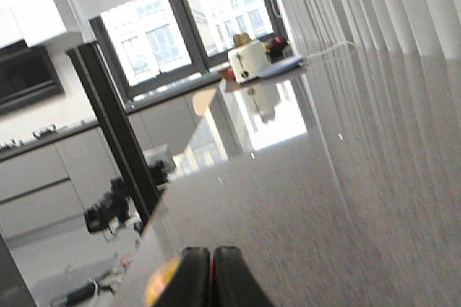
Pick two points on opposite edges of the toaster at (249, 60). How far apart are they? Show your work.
Physical size ≈ 16.9 cm
Endpoints: (232, 67), (265, 55)
Size in pixels = √((265 − 232)² + (67 − 55)²) = 35 px
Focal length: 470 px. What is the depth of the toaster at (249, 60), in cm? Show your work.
Depth = focal length × physical size / size in pixels = 470 × 16.9 / 35 = 226.9 cm
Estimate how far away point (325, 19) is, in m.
2.44
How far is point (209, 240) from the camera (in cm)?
59.7
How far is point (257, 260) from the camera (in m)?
0.49
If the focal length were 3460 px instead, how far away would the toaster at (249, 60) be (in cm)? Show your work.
Depth = focal length × physical size / size in pixels = 3460 × 16.9 / 35 = 1670.7 cm
